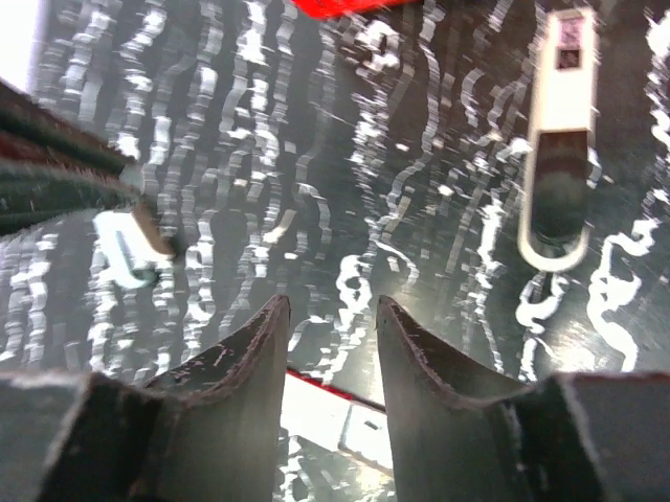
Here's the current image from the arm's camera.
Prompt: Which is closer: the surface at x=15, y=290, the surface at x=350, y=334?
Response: surface at x=350, y=334

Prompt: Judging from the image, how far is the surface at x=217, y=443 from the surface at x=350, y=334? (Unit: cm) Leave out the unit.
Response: 26.0

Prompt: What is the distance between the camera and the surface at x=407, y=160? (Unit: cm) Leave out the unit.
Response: 30.8

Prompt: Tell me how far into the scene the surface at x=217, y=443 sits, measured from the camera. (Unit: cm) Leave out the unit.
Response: 5.9

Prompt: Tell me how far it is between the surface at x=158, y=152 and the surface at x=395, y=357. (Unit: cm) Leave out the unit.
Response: 41.3

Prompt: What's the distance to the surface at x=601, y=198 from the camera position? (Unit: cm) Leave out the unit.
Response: 24.9

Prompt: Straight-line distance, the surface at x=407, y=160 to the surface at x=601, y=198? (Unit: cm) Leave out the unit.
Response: 12.9

